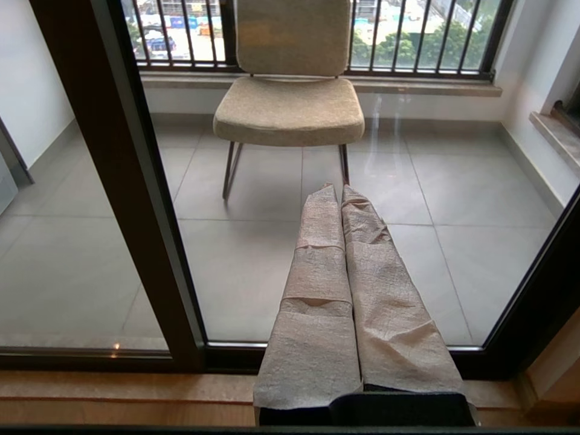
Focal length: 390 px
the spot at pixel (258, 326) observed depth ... 48 inches
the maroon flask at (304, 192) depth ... can't see any maroon flask
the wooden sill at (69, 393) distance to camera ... 43 inches
